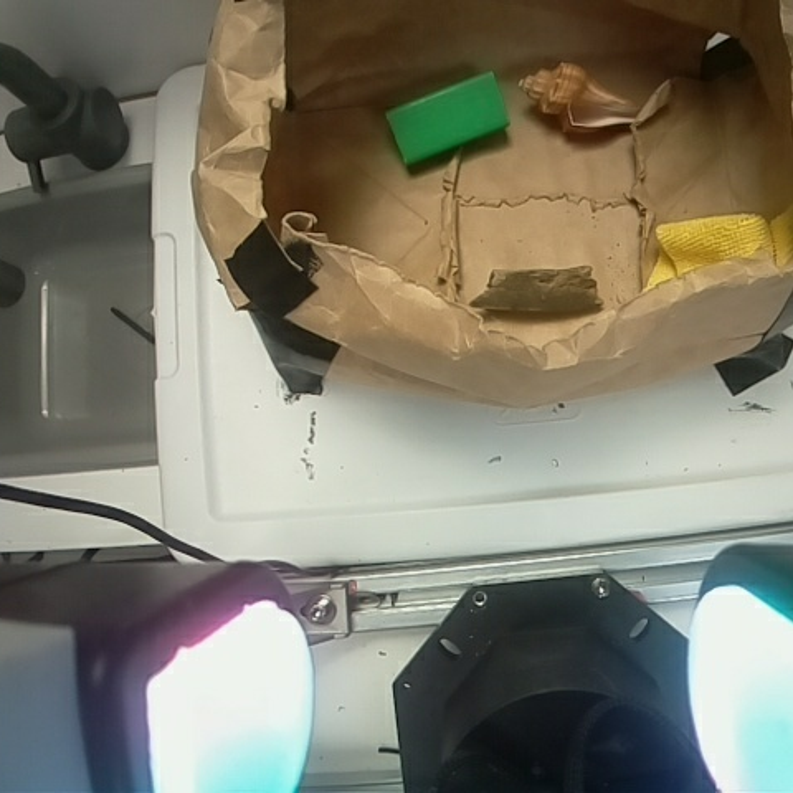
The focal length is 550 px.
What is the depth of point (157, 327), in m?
0.304
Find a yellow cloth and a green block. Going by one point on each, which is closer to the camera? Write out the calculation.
Yellow cloth: at (696, 243), depth ≈ 26.0 cm
Green block: at (465, 111), depth ≈ 28.6 cm
Compare the depths: 26.0 < 28.6
Answer: yellow cloth
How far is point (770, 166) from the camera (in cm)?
28.1
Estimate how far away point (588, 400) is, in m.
0.293
